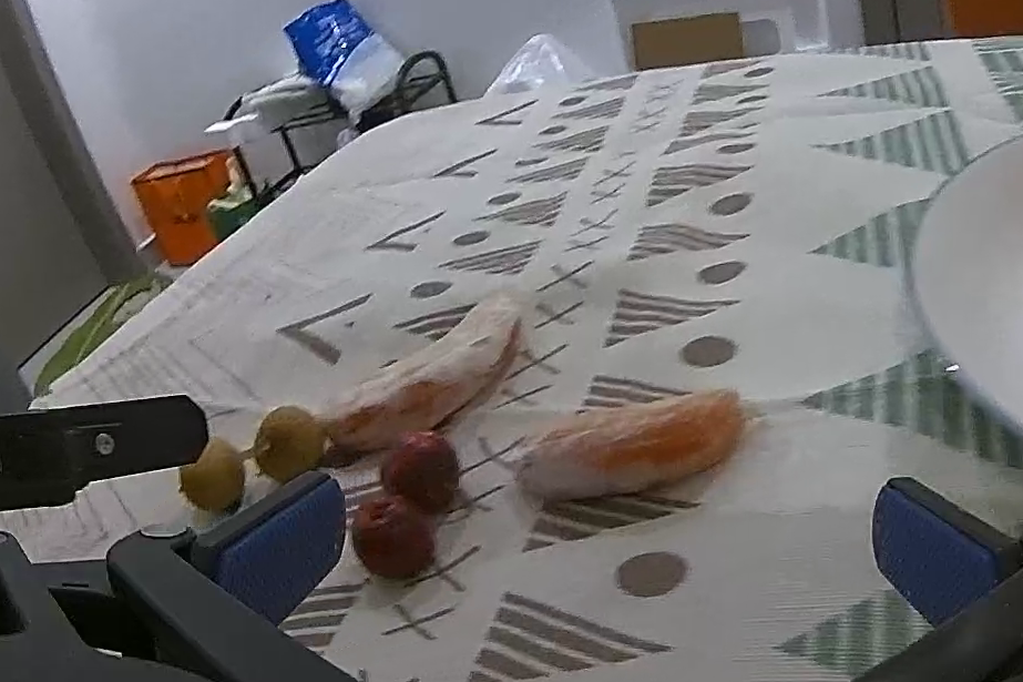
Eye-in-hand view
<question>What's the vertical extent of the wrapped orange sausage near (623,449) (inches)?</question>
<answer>0.7 in</answer>
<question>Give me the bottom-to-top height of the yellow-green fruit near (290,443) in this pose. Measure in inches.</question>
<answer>0.8 in</answer>
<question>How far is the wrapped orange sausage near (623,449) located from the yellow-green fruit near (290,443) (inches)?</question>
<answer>4.8 in</answer>
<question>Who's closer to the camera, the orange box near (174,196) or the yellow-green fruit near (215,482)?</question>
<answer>the yellow-green fruit</answer>
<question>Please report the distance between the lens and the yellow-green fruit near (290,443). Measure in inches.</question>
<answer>10.5 in</answer>
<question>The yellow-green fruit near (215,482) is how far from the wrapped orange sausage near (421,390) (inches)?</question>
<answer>3.2 in</answer>
